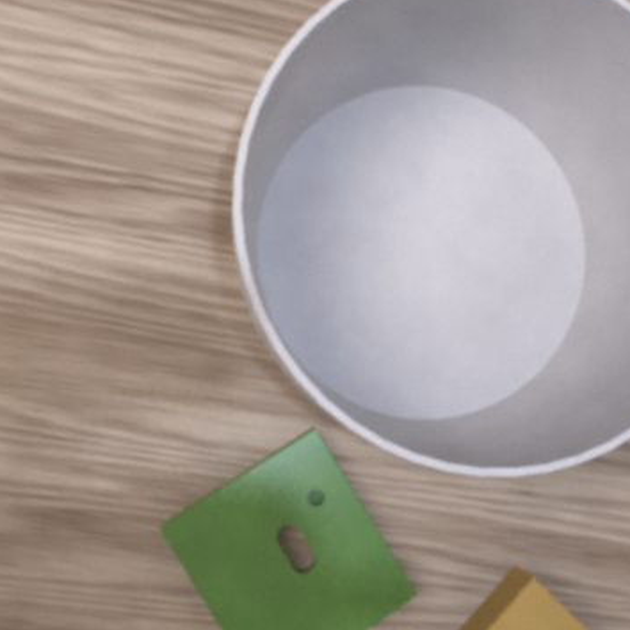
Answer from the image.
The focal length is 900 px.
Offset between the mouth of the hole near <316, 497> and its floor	8mm
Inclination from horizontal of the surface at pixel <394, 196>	0 degrees
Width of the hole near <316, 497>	7mm
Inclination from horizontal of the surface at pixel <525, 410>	80 degrees
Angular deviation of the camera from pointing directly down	7 degrees
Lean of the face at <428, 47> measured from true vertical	8 degrees
